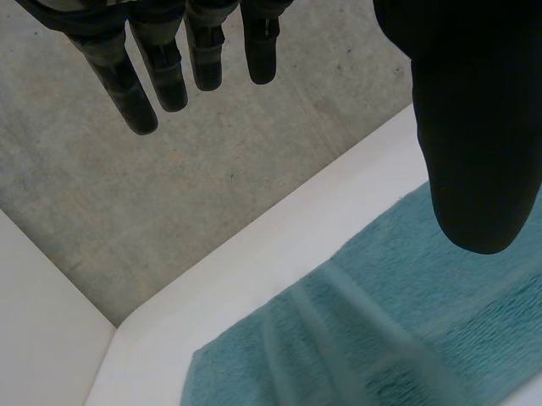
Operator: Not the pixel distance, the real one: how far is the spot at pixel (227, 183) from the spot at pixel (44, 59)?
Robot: Approx. 37.5 cm
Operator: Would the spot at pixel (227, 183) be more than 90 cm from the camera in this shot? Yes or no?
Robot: No
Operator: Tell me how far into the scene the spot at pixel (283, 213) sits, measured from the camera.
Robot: Approx. 62.6 cm
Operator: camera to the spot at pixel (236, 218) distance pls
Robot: Approx. 67.8 cm
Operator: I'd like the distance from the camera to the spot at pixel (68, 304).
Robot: Approx. 56.0 cm
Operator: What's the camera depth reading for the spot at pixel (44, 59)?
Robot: Approx. 55.8 cm
